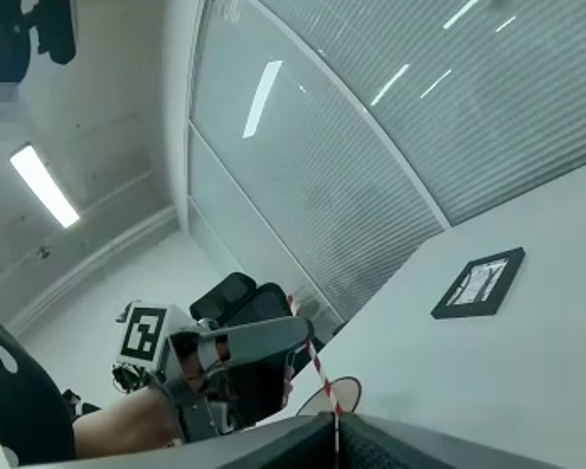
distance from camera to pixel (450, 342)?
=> 0.275 m
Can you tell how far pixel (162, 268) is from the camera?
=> 3.530 m
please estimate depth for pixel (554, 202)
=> 0.374 m
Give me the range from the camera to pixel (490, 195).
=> 0.670 m
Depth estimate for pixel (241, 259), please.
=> 2.641 m
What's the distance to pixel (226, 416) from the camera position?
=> 0.192 m
